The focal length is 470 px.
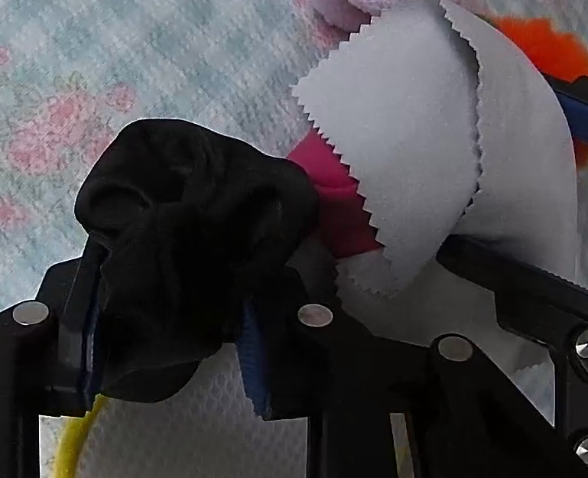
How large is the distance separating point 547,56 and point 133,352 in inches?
6.12

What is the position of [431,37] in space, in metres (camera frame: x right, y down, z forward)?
(0.037, -0.047, 0.107)

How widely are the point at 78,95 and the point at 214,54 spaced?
0.143ft

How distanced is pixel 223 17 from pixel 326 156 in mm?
62

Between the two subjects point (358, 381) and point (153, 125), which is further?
point (153, 125)

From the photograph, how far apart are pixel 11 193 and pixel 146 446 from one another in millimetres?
82

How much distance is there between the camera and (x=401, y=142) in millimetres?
105

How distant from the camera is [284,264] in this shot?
9.9cm

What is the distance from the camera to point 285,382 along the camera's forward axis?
0.080 metres

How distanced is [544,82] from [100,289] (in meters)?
0.120

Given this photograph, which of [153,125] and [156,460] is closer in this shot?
[153,125]

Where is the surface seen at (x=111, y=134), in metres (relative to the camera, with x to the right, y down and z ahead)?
(-0.049, -0.028, 0.119)

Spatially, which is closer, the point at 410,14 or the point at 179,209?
the point at 179,209

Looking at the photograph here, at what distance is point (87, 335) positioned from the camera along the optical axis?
0.254 feet

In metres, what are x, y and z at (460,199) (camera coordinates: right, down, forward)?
(0.038, -0.007, 0.102)

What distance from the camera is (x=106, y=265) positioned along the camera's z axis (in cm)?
8.3

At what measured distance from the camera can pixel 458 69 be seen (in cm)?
10.3

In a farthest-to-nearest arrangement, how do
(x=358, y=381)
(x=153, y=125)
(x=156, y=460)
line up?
(x=156, y=460) > (x=153, y=125) > (x=358, y=381)

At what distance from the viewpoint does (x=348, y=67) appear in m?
0.117

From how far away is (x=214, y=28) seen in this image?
5.23 inches

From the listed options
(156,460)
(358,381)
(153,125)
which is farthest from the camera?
(156,460)

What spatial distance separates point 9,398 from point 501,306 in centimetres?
11.0

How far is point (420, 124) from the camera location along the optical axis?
4.11 inches
